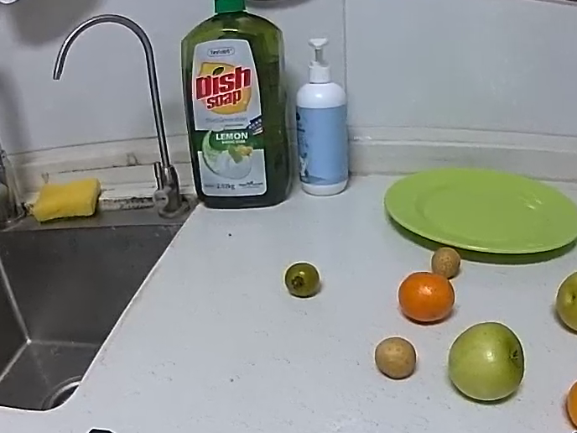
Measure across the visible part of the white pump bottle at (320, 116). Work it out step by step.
Actual size ≈ 6.0 cm
Endpoints: (294, 118), (346, 115)
Apparent size = √((346 − 294)² + (118 − 115)²) = 52 px
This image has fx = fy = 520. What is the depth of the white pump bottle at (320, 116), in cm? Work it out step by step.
Distance from the camera = focal length × actual size ÷ apparent size = 520 × 6.0 ÷ 52 = 60.0 cm
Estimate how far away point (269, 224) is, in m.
0.558
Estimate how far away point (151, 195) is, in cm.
65.0
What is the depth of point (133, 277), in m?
0.648
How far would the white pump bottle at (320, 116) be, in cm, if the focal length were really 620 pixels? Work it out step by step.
Distance from the camera = focal length × actual size ÷ apparent size = 620 × 6.0 ÷ 52 = 71.5 cm
